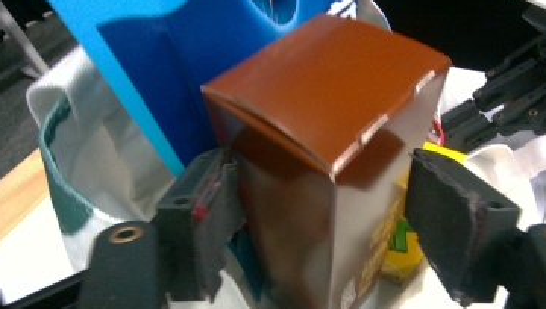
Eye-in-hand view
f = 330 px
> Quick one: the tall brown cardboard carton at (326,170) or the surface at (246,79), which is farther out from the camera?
surface at (246,79)
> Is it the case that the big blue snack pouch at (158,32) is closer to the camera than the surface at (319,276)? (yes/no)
yes
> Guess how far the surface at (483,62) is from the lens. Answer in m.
0.438
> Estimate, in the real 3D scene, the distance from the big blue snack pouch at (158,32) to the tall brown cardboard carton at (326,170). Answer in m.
0.059
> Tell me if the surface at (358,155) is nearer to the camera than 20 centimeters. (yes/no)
yes
